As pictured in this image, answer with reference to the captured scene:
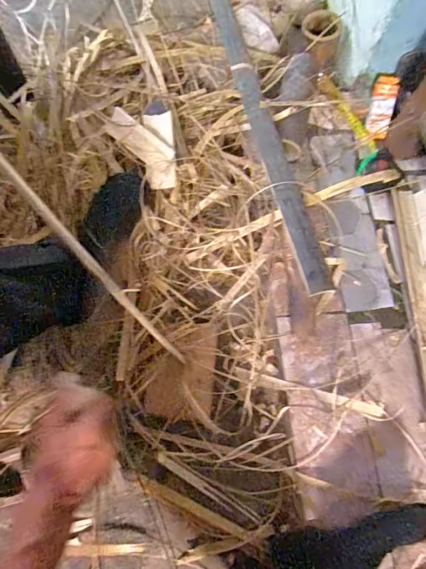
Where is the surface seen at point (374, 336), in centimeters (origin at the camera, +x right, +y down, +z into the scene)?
(29.2, 9.4, 71.5)

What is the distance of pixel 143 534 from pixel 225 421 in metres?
0.219

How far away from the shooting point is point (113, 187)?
728mm

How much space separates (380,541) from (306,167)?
64.7cm

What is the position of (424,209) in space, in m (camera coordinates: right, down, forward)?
(0.405, -0.144, 0.766)

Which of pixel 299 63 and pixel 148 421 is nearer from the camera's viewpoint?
pixel 148 421

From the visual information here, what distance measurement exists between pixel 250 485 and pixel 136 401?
234 mm

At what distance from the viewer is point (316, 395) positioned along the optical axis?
66.9 cm

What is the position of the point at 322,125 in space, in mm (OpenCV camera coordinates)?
(231, -335, 846)

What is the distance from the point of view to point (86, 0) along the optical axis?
0.981m

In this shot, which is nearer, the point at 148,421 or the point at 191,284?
the point at 148,421

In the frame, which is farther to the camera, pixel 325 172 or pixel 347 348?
pixel 325 172

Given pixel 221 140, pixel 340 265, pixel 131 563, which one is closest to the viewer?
pixel 131 563

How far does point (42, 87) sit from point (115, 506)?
75.6cm

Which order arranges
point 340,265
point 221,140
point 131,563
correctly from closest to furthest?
1. point 131,563
2. point 340,265
3. point 221,140

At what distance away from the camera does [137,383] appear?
66.5 cm

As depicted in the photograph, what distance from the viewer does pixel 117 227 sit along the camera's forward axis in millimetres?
726

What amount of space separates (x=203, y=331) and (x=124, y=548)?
36.4cm

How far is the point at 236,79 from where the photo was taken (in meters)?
0.795

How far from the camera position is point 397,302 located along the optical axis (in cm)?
73.0

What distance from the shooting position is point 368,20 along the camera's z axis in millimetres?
778

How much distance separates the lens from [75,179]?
0.690 metres

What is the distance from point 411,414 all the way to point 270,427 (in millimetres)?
240
